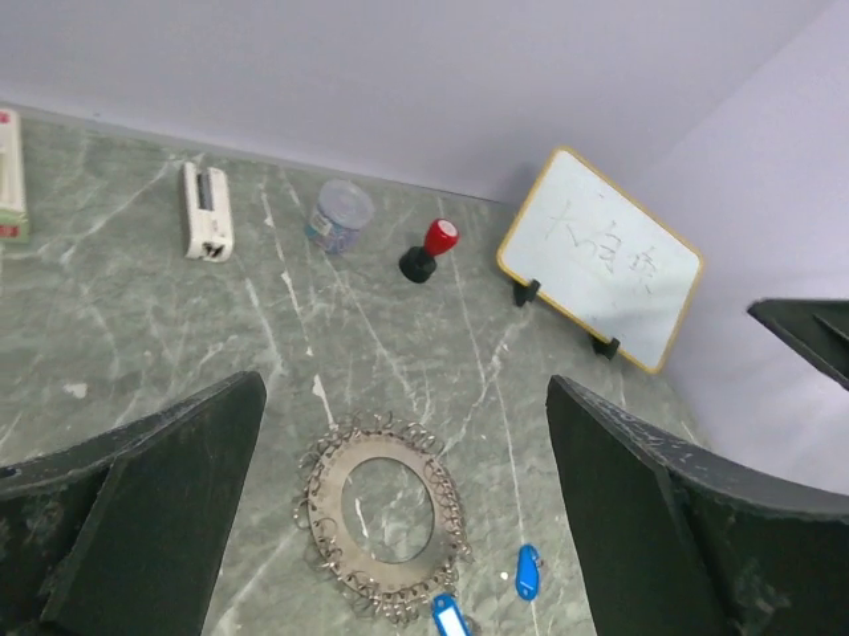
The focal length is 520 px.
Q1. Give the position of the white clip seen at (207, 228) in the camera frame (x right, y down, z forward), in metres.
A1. [-0.188, -0.081, 0.452]

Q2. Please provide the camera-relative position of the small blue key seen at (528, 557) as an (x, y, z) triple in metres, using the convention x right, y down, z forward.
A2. [0.095, 0.213, 0.466]

